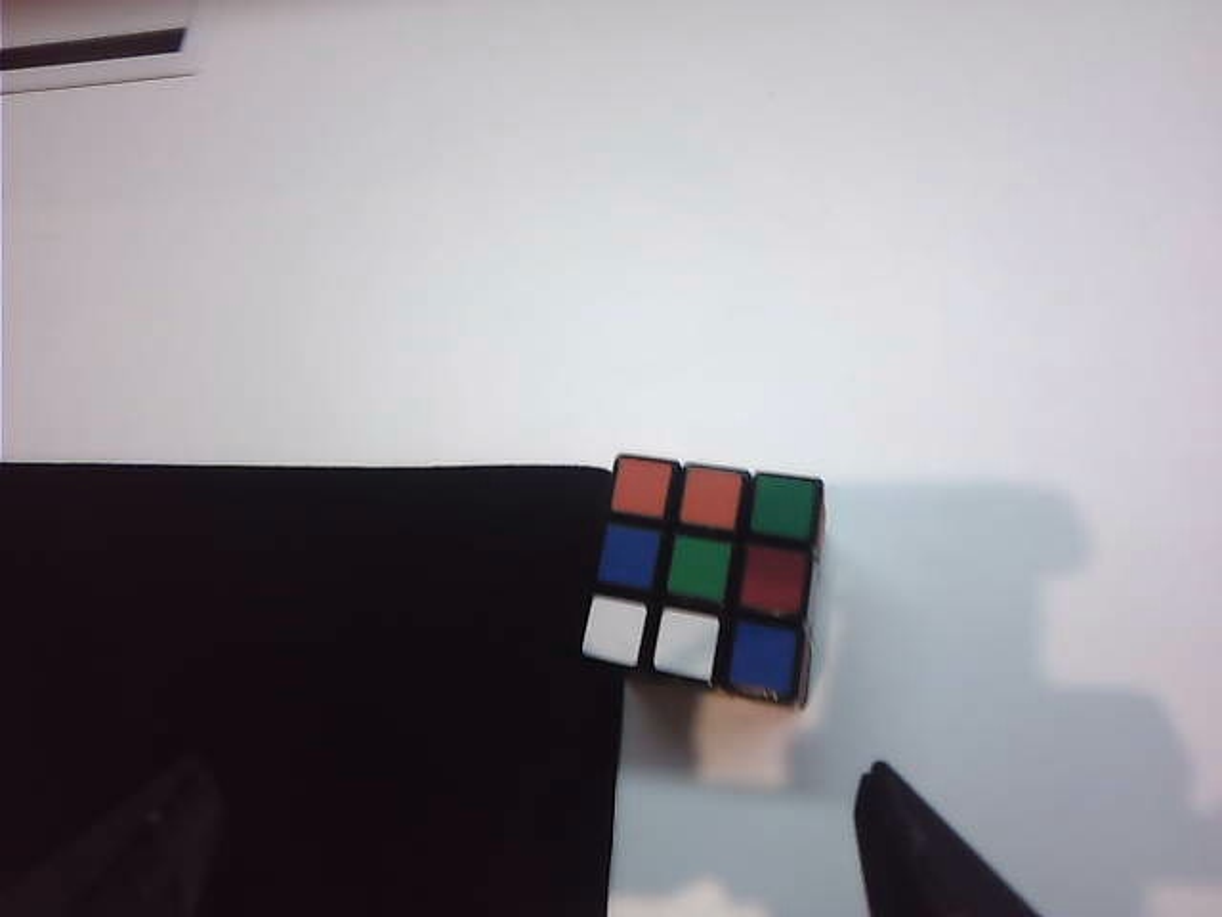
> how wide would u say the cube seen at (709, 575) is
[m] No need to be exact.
0.06 metres or so.
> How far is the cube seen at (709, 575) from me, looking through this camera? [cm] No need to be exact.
Somewhere near 23 centimetres.
